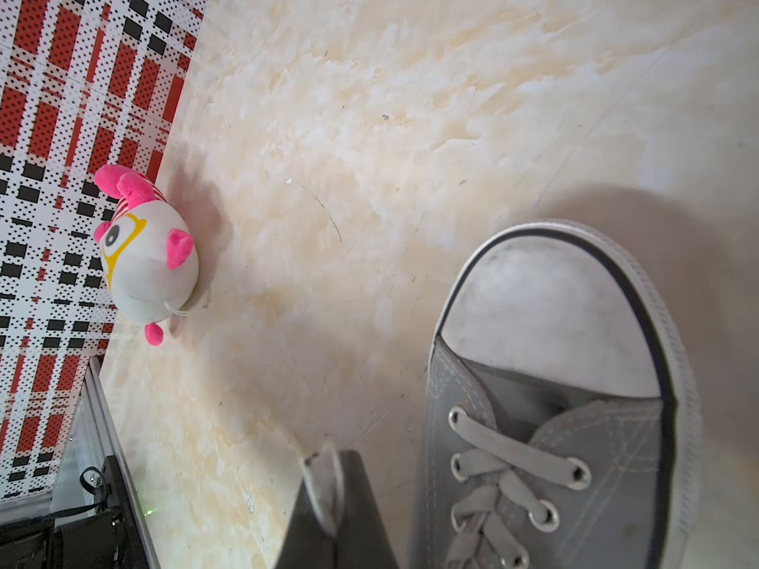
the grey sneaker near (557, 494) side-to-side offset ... Right 7.4 cm.
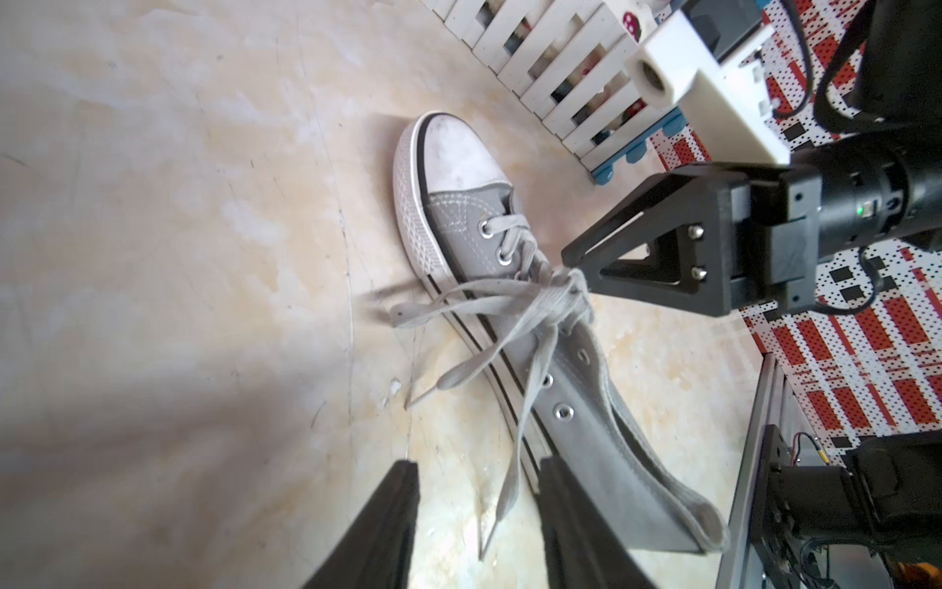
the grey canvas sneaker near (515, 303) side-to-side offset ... Right 1.8 cm.
